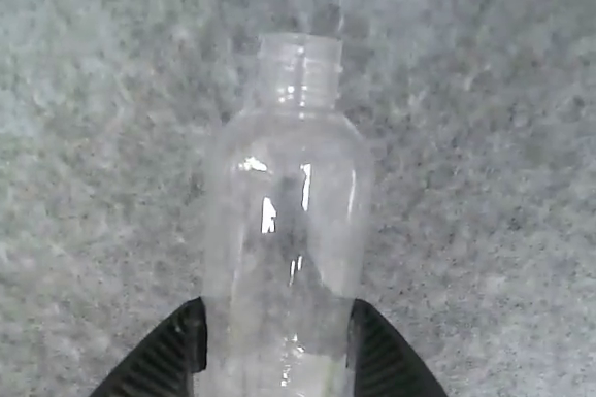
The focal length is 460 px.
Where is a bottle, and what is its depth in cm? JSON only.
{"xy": [291, 176], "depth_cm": 12.5}
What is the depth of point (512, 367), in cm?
16.6
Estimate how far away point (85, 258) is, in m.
0.138
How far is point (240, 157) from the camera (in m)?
0.123
